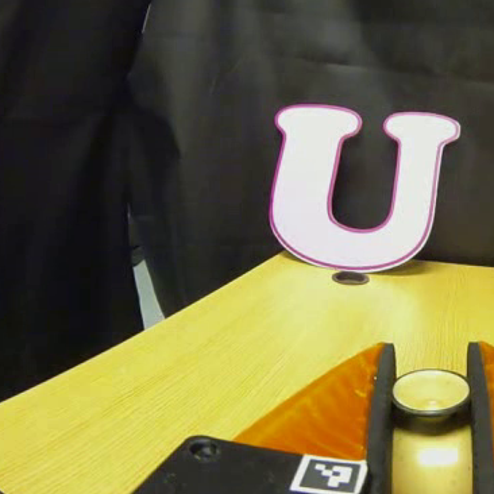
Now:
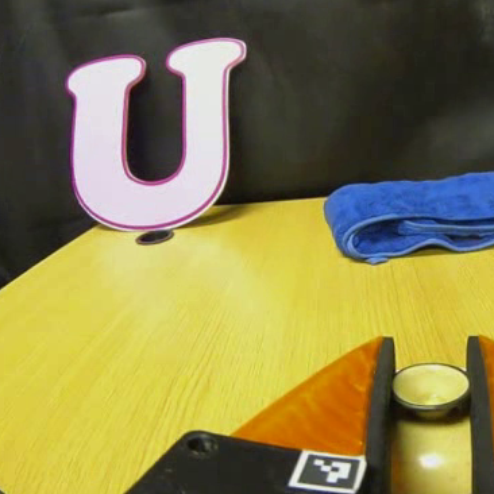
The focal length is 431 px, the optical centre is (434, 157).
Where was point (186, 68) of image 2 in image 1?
[403, 135]
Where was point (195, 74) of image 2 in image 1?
[410, 143]
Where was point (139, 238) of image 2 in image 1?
[334, 275]
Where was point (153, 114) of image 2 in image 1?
[359, 166]
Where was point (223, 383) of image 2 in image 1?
hidden
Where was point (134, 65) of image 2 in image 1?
[350, 119]
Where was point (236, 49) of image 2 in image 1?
[452, 128]
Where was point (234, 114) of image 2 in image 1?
[441, 184]
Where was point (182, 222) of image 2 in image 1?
[378, 269]
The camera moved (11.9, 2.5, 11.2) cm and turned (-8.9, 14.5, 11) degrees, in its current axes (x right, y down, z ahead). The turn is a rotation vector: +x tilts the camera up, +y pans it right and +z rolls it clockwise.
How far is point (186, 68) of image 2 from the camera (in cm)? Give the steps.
Match in image 1: (403, 135)
Lens distortion: too large to triangulate
Depth by eye ≈ 53.8 cm
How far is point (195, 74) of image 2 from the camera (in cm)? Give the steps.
Match in image 1: (410, 143)
Lens distortion: too large to triangulate
Depth by eye ≈ 54.2 cm
